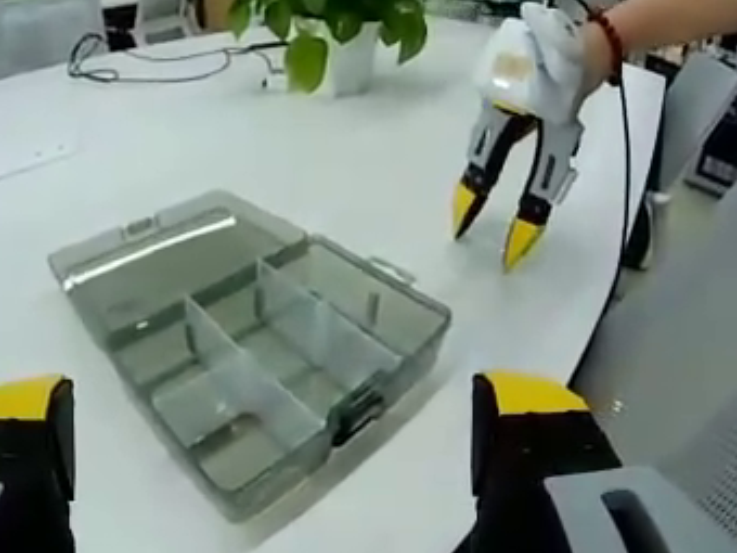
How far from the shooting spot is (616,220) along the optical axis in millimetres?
469

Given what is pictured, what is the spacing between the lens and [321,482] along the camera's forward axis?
0.223 metres

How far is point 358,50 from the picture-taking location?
68.2 cm

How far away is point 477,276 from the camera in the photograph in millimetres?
373

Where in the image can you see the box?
[254,345]

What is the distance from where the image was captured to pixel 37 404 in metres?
0.083

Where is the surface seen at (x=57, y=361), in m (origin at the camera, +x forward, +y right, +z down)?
(0.246, -0.196, 0.066)

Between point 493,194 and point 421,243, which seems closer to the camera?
point 421,243

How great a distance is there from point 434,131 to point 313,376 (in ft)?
1.497

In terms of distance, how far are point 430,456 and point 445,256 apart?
192 millimetres

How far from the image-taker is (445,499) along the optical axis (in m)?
0.222

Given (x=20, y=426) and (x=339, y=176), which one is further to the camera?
(x=339, y=176)

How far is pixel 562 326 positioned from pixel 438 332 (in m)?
0.137

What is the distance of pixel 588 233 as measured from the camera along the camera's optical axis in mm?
442

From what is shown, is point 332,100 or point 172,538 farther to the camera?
point 332,100

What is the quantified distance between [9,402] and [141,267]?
22.9cm

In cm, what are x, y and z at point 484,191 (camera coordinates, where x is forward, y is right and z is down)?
(37.8, 10.0, -6.8)

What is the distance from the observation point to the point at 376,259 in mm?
380
